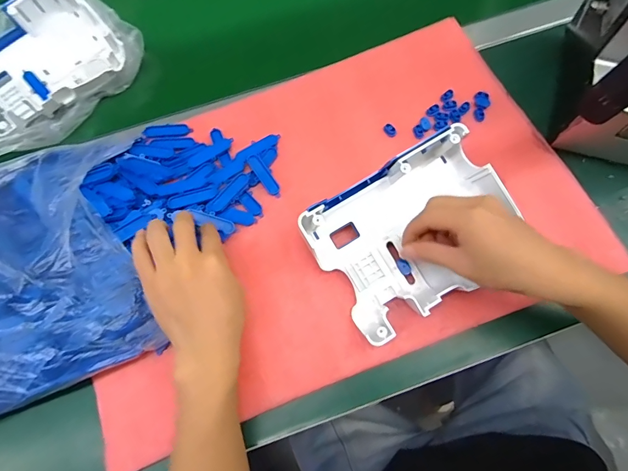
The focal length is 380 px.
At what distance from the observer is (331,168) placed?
43.3cm

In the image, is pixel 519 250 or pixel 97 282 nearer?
pixel 519 250

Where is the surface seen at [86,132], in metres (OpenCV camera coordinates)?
(-0.311, -0.141, 0.525)

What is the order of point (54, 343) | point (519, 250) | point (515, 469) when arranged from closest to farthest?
point (519, 250) < point (54, 343) < point (515, 469)

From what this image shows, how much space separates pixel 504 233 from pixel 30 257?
0.408m

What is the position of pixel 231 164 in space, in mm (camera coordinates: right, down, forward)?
(-93, -81, 434)

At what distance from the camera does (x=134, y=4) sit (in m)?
1.232

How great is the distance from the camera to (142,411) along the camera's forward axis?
1.221 ft

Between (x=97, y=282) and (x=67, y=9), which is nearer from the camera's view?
(x=97, y=282)

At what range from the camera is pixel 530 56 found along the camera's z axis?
53.2cm

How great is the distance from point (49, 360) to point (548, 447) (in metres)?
0.583

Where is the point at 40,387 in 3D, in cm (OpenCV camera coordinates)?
(-23.6, 13.1, 33.3)

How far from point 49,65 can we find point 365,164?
17.19 inches

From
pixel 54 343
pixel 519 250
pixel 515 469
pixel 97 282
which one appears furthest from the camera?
pixel 515 469

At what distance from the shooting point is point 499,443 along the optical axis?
1.640 feet

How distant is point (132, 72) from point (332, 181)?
12.22 inches

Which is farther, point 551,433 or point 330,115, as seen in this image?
point 551,433

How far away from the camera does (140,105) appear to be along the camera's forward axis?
0.605 meters

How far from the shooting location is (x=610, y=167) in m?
0.428

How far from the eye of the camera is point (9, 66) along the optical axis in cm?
50.9

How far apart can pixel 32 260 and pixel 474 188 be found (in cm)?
42.8

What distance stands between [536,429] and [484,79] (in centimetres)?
46.2

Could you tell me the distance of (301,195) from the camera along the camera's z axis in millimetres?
424
